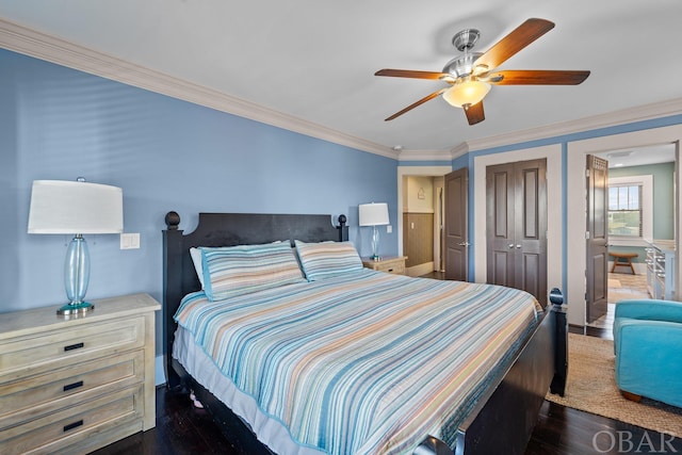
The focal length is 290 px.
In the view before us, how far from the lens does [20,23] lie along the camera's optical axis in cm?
178

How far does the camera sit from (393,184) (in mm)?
4816

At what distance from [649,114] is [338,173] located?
3434 millimetres

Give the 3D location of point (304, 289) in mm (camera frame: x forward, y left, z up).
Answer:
(2318, 290, -488)

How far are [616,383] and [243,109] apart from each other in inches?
149

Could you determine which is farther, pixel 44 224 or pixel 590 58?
pixel 590 58

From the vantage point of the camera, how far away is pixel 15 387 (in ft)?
4.74

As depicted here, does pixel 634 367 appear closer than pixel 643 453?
No

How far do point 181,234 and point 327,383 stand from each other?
6.23 ft

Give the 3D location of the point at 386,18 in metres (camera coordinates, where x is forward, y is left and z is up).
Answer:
(1.73, -0.27, 1.23)

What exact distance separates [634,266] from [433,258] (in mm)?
4291

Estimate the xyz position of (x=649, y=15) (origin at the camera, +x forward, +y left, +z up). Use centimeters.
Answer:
(171, -180, 124)

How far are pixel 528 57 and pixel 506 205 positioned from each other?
2.39 meters

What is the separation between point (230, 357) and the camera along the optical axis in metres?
1.51

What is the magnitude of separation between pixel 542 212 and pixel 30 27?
16.7 ft

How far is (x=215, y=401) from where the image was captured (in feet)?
5.53

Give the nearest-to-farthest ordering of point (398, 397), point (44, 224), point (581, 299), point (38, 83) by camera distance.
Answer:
point (398, 397), point (44, 224), point (38, 83), point (581, 299)

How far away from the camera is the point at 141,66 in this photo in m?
2.22

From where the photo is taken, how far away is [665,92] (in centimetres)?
279

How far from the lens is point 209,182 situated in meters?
2.66

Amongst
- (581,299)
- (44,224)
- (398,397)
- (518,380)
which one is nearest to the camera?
(398,397)

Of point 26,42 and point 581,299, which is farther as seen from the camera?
point 581,299

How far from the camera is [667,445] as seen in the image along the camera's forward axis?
65.7 inches
